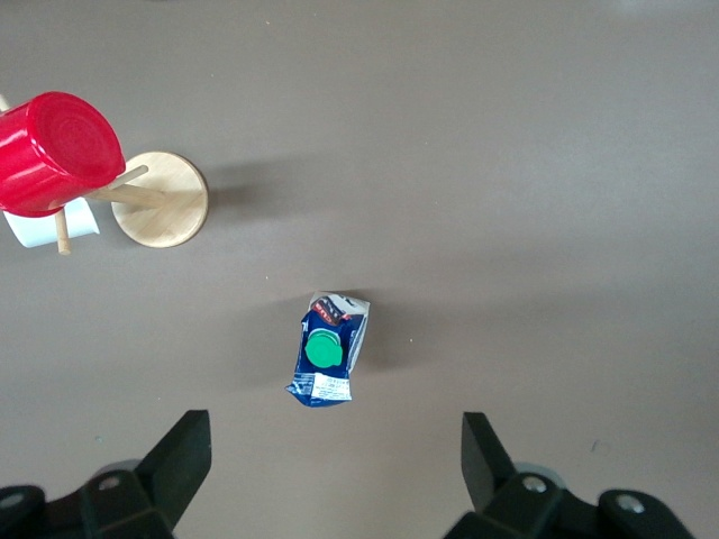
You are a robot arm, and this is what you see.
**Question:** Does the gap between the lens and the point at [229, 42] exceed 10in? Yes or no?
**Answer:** yes

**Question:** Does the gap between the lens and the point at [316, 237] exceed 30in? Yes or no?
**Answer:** no

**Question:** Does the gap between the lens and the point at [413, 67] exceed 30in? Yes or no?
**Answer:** no

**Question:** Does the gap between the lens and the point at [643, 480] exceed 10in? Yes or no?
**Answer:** yes

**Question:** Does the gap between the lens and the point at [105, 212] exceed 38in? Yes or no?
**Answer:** no

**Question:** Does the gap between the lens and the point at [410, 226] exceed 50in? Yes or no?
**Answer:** no

